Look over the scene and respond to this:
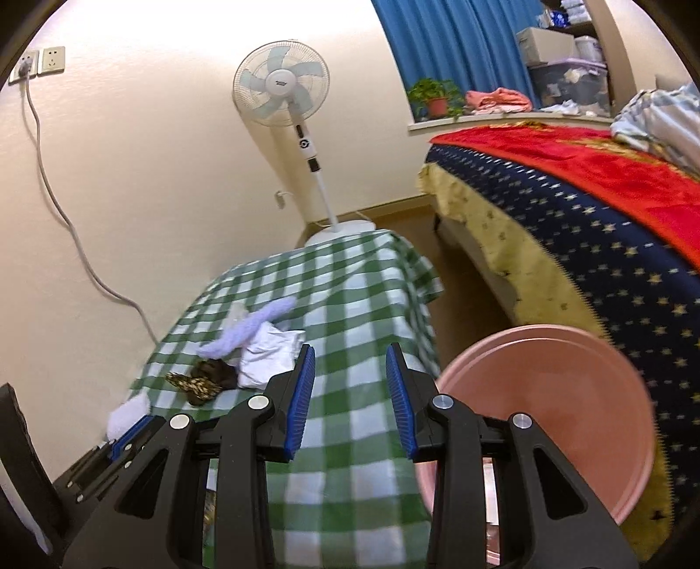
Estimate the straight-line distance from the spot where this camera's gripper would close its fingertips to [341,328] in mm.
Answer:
206

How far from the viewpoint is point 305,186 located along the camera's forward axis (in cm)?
149.0

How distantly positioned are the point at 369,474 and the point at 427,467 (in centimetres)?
4.8

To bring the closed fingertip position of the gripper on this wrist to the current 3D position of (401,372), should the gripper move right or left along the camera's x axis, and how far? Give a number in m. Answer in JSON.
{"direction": "right", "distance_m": 0.018}

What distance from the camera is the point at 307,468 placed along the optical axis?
193mm

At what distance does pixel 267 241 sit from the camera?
106.8cm

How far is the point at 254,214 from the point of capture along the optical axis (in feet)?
3.275

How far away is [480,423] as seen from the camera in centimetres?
6.7

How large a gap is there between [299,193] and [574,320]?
4.954ft

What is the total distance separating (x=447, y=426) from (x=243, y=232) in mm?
954

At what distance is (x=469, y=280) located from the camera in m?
0.899

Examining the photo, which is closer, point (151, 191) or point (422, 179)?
point (151, 191)

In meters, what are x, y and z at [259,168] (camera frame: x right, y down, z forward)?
(-0.417, -0.550, 1.105)

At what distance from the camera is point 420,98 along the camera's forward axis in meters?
1.326

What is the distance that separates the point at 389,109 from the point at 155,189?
1.252m

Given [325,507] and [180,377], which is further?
[180,377]

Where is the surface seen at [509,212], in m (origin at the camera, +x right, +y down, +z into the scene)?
(0.277, -0.132, 0.396)

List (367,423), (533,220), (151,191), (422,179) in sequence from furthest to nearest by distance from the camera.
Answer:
(422,179) → (151,191) → (533,220) → (367,423)

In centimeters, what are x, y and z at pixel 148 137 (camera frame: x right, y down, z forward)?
(-50.4, -37.5, 45.0)

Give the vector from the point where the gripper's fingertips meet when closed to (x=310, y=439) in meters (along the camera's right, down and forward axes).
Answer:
(-0.037, 0.105, 0.091)

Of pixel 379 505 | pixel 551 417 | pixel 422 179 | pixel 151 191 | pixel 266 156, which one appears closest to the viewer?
pixel 379 505

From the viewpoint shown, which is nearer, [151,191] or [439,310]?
[151,191]

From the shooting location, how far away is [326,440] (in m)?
0.215

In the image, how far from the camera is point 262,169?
114.4 cm

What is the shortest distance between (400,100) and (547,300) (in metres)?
1.371

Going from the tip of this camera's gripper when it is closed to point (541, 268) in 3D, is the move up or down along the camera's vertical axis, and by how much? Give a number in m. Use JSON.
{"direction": "up", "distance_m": 0.064}

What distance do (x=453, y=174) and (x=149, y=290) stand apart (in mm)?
820
